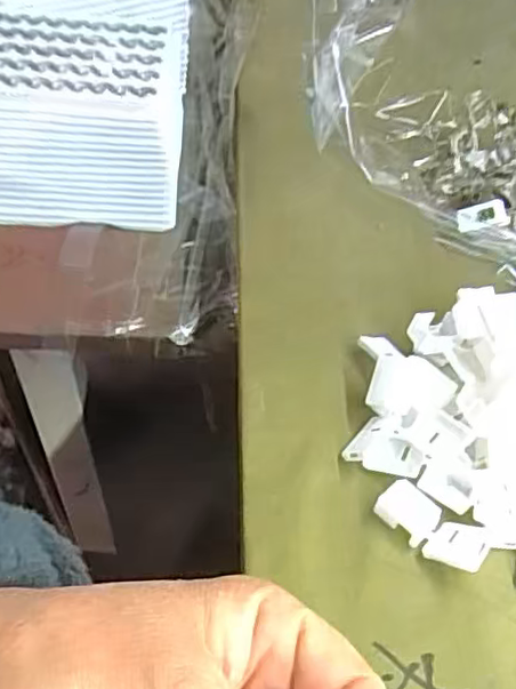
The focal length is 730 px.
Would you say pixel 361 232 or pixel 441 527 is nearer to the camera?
pixel 441 527

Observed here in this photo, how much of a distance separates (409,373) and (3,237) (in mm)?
283

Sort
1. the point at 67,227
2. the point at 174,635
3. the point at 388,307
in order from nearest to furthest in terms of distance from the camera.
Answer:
the point at 174,635
the point at 388,307
the point at 67,227

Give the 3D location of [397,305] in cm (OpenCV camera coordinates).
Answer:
(7.7, -2.0, 40.4)

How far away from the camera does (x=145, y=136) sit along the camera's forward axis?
0.444 metres

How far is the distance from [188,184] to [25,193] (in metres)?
0.103

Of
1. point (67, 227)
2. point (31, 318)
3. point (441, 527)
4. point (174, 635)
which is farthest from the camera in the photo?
point (67, 227)

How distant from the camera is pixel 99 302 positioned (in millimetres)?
454

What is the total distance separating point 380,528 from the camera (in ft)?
1.020

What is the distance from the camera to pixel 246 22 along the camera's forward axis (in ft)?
1.917

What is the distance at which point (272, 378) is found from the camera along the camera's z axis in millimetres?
366

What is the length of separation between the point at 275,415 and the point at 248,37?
0.339m

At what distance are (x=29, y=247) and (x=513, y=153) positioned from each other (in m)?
0.300

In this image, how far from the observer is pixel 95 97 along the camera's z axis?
1.423 feet

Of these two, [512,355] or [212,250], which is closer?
[512,355]

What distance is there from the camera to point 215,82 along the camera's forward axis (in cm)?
56.4

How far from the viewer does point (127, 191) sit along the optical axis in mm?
474

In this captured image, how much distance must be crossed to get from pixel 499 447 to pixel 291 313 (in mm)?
133

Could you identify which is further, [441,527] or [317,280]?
[317,280]

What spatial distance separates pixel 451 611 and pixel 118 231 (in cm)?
32.0

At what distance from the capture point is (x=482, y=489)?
0.313m

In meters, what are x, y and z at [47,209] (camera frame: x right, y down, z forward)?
(-0.128, -0.080, 0.485)

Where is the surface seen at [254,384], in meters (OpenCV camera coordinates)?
(-0.001, 0.021, 0.363)
